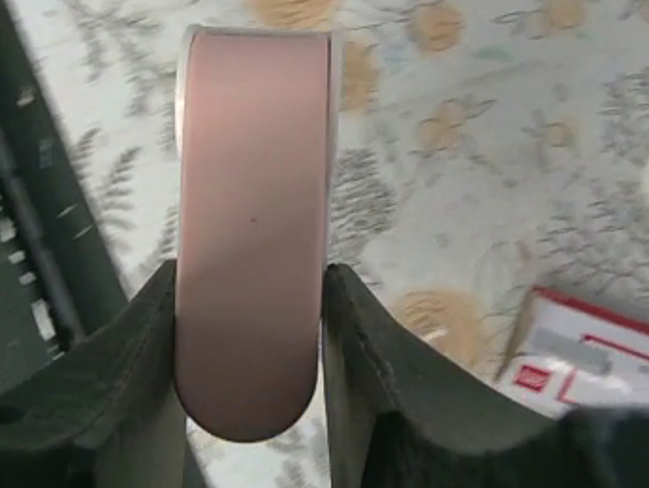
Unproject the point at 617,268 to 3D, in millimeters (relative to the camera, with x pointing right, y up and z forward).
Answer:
(102, -8, 268)

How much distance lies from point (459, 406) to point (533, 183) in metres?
0.203

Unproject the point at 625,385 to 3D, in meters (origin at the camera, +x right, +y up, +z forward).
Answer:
(0.099, -0.046, 0.255)

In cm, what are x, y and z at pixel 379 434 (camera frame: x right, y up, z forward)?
(0.5, -1.8, 7.3)

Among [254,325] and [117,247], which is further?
[117,247]

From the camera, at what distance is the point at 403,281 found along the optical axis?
0.283 meters

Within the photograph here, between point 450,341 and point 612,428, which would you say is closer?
point 612,428

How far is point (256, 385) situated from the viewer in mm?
111

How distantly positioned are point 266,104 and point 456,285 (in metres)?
0.181

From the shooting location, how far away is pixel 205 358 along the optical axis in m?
0.111

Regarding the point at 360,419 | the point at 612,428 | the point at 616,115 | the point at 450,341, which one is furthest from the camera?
the point at 450,341

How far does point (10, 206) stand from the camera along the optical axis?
31.2 cm

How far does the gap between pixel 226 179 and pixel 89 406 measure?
45 mm

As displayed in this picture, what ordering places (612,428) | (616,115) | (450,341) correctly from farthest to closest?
(450,341), (616,115), (612,428)

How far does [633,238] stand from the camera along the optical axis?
0.265 meters

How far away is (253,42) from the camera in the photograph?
0.372ft

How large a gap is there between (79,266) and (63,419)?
256mm

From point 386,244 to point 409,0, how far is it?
0.090 meters

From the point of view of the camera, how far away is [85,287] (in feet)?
1.030

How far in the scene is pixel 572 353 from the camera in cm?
25.6

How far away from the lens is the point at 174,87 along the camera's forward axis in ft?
0.944

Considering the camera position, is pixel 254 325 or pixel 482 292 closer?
pixel 254 325

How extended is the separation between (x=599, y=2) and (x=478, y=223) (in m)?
0.086
